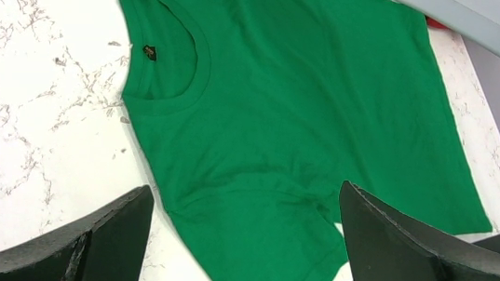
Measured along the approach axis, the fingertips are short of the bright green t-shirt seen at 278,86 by 30 cm.
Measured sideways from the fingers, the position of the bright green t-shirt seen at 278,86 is 4 cm to the right.
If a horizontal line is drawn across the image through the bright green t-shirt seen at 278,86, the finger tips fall below it.
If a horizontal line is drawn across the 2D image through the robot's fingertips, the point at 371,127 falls above it.
